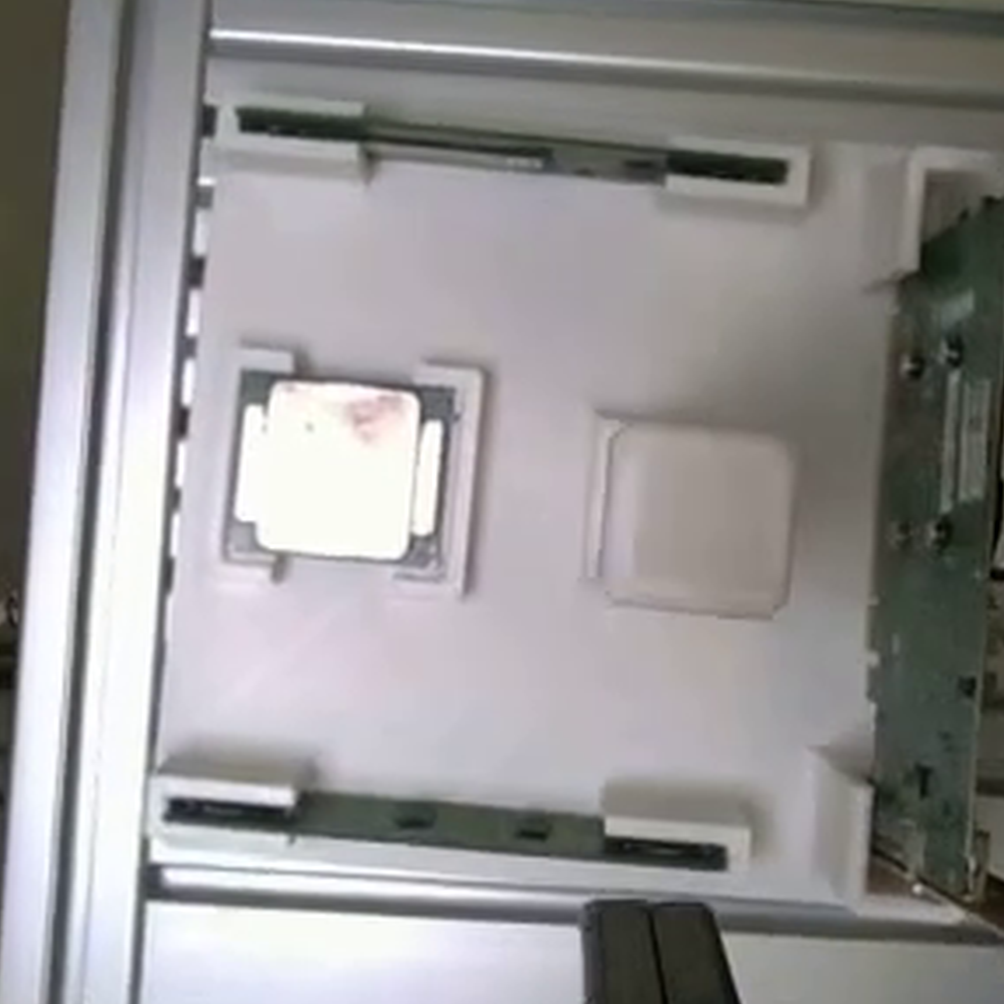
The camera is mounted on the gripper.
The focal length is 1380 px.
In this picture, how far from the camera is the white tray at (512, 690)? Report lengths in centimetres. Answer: 35.0
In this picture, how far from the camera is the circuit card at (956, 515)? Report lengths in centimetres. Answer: 29.4
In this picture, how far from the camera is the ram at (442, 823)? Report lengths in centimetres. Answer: 33.7
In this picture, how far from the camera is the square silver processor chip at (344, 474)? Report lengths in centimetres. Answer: 33.8
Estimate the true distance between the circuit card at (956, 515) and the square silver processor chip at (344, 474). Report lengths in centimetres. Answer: 14.4
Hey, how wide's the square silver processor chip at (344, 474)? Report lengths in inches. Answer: 2.1
